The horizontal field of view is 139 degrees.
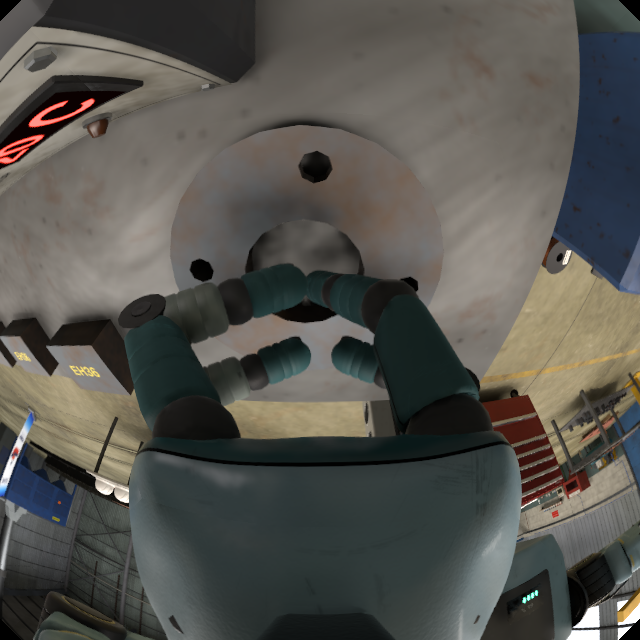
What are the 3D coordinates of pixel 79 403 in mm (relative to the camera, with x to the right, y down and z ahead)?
(-2913, 1011, 2135)

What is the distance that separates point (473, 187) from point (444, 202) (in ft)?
0.063

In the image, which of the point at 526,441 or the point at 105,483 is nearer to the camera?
the point at 526,441

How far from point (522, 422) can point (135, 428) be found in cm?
380.5

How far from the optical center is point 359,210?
0.105 meters

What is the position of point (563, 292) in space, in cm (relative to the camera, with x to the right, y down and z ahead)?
(156.3, -17.7, 117.5)

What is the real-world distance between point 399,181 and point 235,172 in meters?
0.068

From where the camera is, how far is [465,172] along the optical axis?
10.4 cm

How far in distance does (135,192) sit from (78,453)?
827.6 centimetres

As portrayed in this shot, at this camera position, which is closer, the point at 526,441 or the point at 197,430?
the point at 197,430

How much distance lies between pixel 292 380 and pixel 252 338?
0.217 ft

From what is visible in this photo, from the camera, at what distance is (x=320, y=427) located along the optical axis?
80.75 inches

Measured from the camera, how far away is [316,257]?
13.7 centimetres

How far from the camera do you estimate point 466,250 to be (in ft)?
0.433

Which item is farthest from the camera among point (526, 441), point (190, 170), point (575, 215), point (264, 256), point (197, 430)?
point (526, 441)

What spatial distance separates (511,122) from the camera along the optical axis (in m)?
0.081

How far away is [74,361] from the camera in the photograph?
153 mm

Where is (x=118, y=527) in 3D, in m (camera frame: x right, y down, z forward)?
(-17.219, 17.732, 12.682)

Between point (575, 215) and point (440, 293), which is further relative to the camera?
point (575, 215)

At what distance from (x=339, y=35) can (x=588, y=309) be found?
2361mm

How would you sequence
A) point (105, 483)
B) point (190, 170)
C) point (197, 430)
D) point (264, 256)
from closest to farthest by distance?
point (197, 430) → point (190, 170) → point (264, 256) → point (105, 483)

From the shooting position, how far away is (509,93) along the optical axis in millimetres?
71

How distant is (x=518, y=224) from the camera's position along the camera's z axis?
0.388 ft
